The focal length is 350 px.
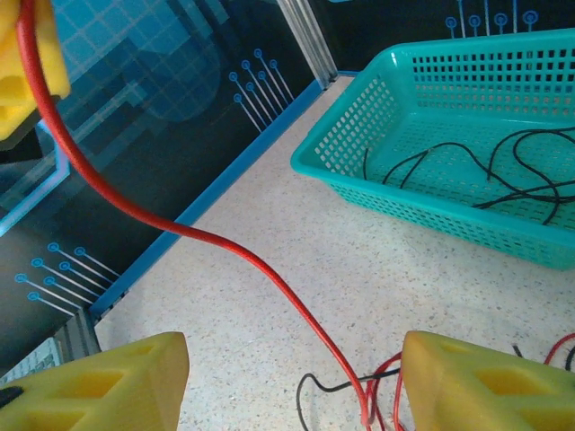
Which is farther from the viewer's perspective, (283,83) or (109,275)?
(283,83)

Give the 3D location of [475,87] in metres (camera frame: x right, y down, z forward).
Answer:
(0.253, -0.178, 0.472)

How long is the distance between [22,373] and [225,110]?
0.607 meters

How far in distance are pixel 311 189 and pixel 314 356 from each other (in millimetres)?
273

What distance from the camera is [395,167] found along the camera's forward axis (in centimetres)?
50.7

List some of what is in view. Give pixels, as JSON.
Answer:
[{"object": "teal basket", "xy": [422, 210]}]

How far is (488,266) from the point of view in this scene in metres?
0.367

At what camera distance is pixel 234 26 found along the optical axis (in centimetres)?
66.9

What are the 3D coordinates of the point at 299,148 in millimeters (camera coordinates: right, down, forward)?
(15, -95, 475)

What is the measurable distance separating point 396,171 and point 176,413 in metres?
0.471

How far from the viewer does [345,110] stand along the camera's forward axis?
50.1cm

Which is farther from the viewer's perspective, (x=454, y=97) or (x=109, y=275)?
(x=109, y=275)

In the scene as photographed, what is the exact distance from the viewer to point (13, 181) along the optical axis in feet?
1.819

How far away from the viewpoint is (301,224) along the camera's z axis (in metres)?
0.539

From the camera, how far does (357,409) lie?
13.52 inches

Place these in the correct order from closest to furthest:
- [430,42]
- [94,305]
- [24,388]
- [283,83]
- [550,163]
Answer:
1. [24,388]
2. [550,163]
3. [430,42]
4. [94,305]
5. [283,83]

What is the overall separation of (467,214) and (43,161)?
62.2 centimetres

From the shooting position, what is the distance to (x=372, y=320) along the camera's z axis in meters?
0.391
